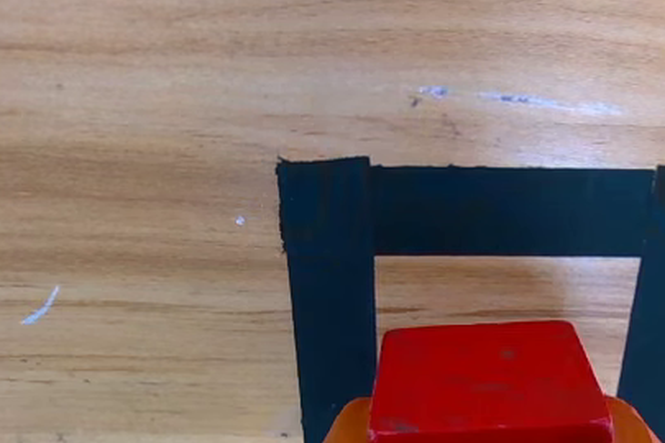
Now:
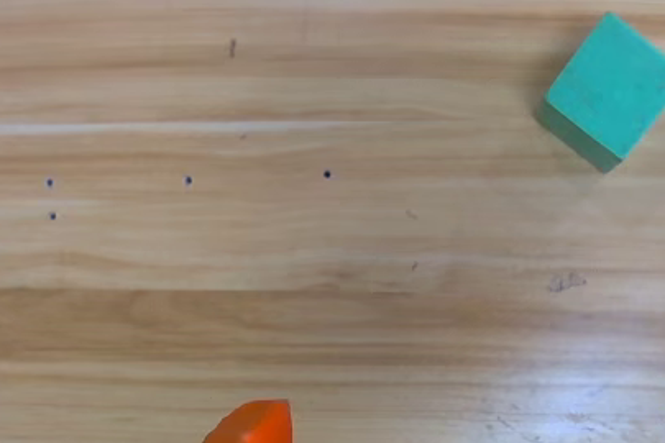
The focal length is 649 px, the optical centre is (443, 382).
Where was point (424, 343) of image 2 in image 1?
out of view
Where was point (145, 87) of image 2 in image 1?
out of view
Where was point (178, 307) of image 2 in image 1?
out of view
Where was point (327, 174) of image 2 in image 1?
out of view
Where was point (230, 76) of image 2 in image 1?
out of view
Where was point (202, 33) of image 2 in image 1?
out of view
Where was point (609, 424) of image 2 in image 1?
[82, 373]
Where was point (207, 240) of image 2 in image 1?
out of view
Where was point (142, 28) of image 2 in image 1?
out of view
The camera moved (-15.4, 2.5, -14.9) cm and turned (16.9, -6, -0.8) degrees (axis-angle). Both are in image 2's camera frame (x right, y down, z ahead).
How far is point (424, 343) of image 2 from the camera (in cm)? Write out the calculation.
In image 1: out of view, so can't triangulate
Estimated depth ≈ 31.1 cm
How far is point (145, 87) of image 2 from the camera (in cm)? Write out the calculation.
In image 1: out of view, so can't triangulate
Estimated depth ≈ 29.9 cm
